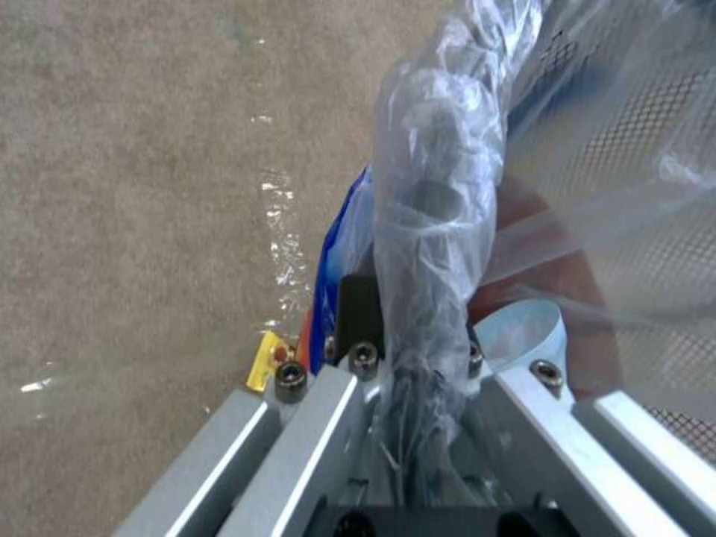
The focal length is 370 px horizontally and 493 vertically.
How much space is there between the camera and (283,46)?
0.63 metres

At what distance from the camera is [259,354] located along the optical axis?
433 mm

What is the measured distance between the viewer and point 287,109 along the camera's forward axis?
58.3cm

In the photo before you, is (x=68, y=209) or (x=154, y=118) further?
(x=154, y=118)

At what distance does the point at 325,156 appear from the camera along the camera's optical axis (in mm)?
576

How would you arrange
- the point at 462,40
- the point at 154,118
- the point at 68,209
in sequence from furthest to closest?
the point at 154,118, the point at 68,209, the point at 462,40

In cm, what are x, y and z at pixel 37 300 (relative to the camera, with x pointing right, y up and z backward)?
(-33.8, -2.6, -38.1)

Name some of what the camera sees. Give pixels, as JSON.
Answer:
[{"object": "bunched liner", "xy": [436, 224]}]

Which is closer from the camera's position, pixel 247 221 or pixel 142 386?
pixel 142 386

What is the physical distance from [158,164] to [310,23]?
35.3 cm

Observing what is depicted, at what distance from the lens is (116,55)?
0.51 metres

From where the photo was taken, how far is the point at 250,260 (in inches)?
18.76

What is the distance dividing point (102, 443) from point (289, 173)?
335mm

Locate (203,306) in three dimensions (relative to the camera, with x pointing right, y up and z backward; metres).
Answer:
(-0.185, -0.036, -0.436)

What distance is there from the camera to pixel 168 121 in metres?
0.50

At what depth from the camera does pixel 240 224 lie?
489 mm

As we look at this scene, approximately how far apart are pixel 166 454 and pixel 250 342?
0.403 ft

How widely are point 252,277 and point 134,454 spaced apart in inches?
7.54
